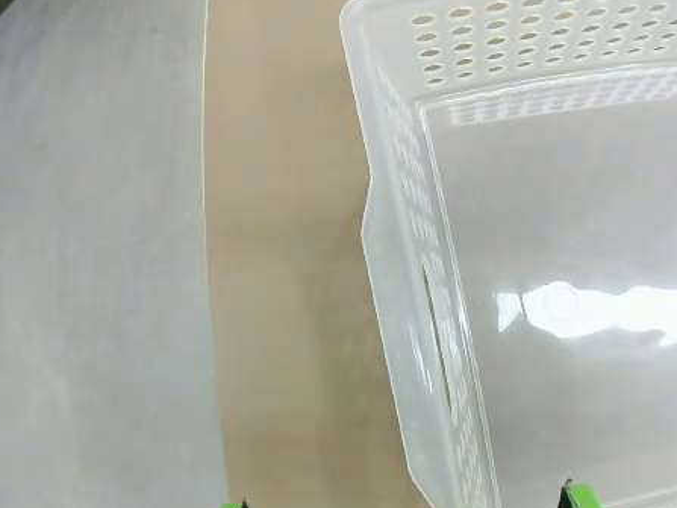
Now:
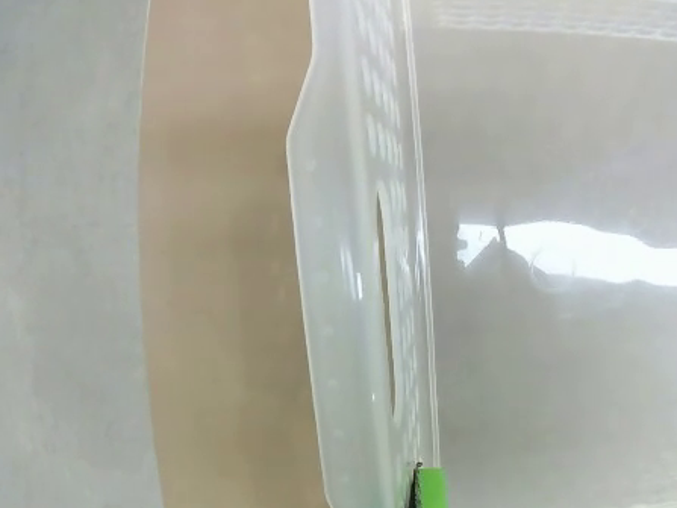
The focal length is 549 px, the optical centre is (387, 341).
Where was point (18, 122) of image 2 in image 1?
[55, 213]
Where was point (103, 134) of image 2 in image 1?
[139, 223]
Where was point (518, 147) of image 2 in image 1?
[522, 210]
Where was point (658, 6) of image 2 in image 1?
[622, 80]
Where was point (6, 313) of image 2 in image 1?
[52, 397]
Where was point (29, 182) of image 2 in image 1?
[69, 271]
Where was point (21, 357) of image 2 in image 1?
[69, 439]
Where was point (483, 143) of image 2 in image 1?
[495, 209]
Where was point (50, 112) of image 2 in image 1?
[86, 204]
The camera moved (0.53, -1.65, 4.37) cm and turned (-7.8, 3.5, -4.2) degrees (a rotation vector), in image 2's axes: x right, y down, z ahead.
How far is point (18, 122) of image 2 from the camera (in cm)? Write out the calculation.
Match in image 1: (55, 213)
Lens distortion: too large to triangulate
Estimated depth ≈ 94.8 cm
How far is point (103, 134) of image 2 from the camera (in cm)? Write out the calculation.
Match in image 1: (139, 223)
Lens distortion: too large to triangulate
Estimated depth ≈ 94.2 cm
